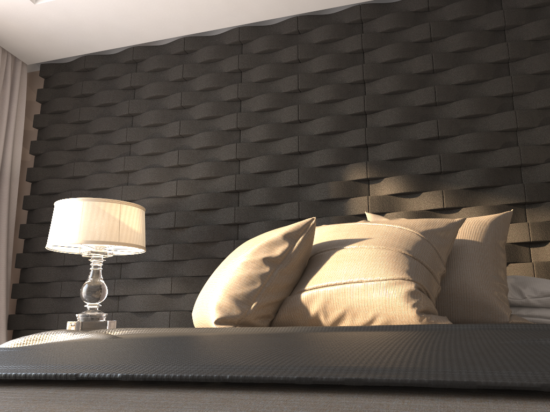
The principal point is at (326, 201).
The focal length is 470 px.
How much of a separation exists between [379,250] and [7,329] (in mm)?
2792

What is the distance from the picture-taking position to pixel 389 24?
278cm

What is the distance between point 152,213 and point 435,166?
5.74 feet

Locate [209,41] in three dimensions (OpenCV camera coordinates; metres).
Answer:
(-0.78, -1.07, 3.15)

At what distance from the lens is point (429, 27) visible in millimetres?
2709

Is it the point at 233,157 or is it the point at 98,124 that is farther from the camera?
the point at 98,124

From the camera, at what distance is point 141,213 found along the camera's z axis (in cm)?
246

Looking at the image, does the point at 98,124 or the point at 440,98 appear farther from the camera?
the point at 98,124

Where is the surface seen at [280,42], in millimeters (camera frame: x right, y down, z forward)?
(-294, -1002, 2970)

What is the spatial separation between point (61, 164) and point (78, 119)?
13.1 inches

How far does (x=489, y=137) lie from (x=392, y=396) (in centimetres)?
217

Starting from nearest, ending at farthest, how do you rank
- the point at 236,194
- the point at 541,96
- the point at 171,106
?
the point at 541,96, the point at 236,194, the point at 171,106

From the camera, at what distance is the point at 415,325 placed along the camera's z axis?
1.11 m

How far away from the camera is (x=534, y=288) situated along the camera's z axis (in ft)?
6.20

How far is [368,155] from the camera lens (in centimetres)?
269

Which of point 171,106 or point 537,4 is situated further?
point 171,106

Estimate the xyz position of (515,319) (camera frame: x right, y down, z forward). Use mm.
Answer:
(652, 411, 1632)

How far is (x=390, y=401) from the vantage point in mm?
526

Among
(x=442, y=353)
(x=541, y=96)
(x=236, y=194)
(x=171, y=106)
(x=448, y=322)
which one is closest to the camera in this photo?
(x=442, y=353)

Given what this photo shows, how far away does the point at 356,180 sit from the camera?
266cm

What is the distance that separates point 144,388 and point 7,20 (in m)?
3.23

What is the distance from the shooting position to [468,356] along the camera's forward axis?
64 centimetres

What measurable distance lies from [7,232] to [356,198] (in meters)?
2.36
